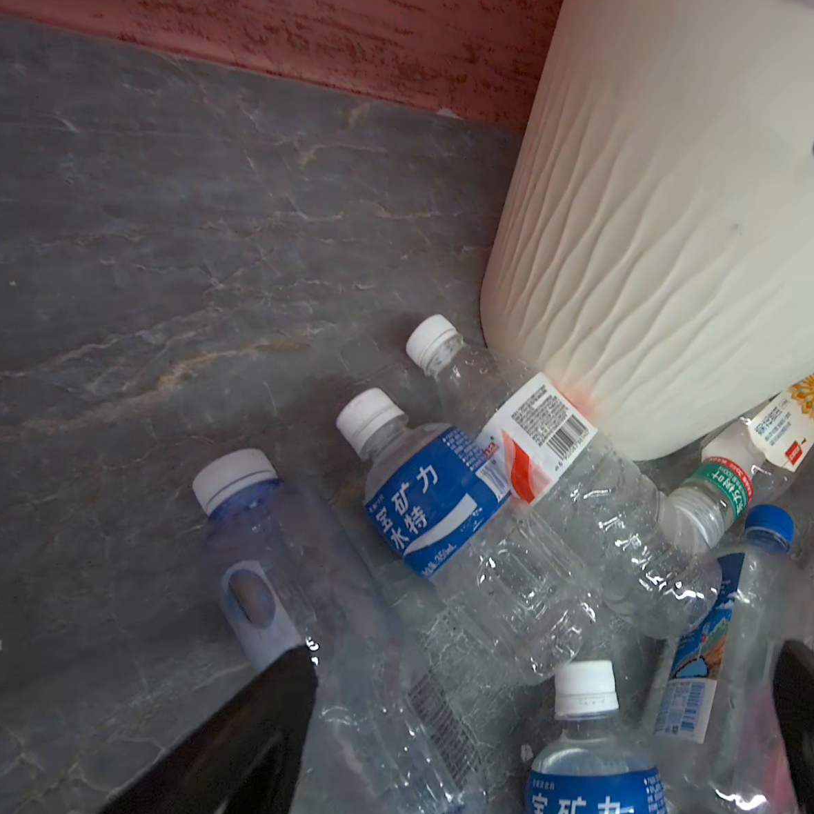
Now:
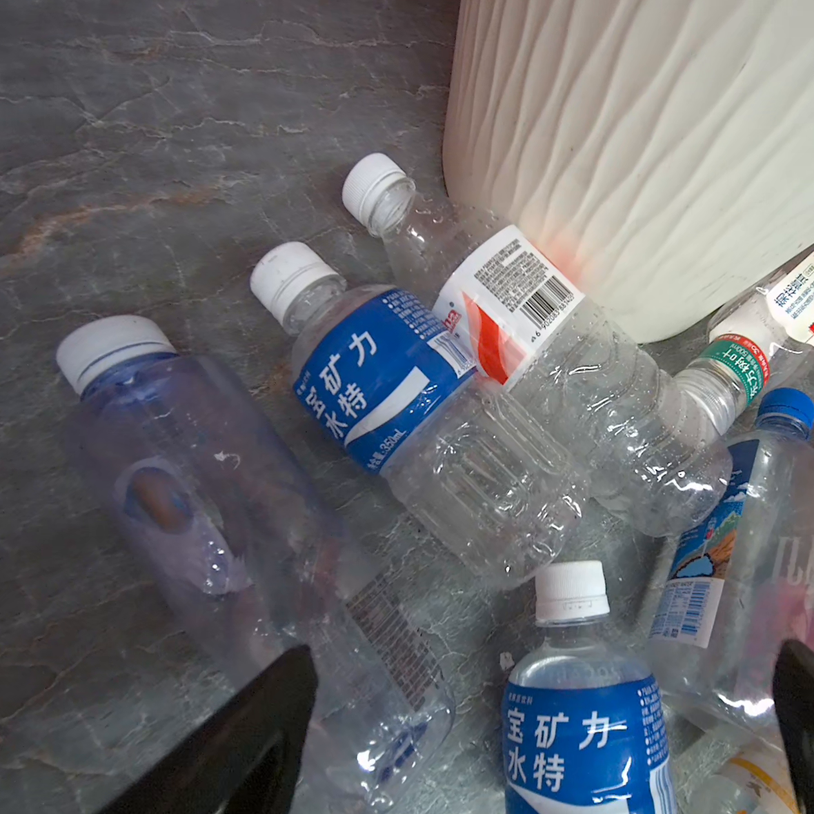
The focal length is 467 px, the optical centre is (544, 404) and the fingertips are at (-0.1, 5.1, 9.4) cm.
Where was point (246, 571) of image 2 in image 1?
[324, 663]
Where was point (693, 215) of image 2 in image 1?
[684, 377]
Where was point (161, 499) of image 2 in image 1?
[252, 598]
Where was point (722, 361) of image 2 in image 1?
[711, 482]
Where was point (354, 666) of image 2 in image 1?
[411, 747]
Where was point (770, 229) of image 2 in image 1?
[750, 385]
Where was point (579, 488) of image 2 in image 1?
[593, 596]
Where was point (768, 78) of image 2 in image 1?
[736, 301]
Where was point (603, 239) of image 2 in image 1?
[613, 387]
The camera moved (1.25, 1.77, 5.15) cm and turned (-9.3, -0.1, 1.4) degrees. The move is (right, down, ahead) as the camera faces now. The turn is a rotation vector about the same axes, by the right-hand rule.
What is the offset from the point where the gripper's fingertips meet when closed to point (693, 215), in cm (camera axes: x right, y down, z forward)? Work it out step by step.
Match in image 1: (684, 377)
Lens distortion: small, but non-square pixels can throw off triangulation
Depth ≈ 19.4 cm
Right of the camera ≈ 6.2 cm
Down from the camera ≈ -7.3 cm
From the fingertips = (right, down, depth) − fingertips = (6.2, -7.3, 19.4) − (-0.1, 5.1, 9.4) = (6.3, -12.4, 10.0) cm
If I closed now, would that point be between the fingertips? no
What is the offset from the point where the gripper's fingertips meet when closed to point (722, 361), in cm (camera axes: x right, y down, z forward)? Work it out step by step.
Match in image 1: (711, 482)
Lens distortion: small, but non-square pixels can throw off triangulation
Depth ≈ 26.7 cm
Right of the camera ≈ 10.2 cm
Down from the camera ≈ -2.3 cm
From the fingertips = (right, down, depth) − fingertips = (10.2, -2.3, 26.7) − (-0.1, 5.1, 9.4) = (10.3, -7.4, 17.3) cm
If I closed now, would that point be between the fingertips? no
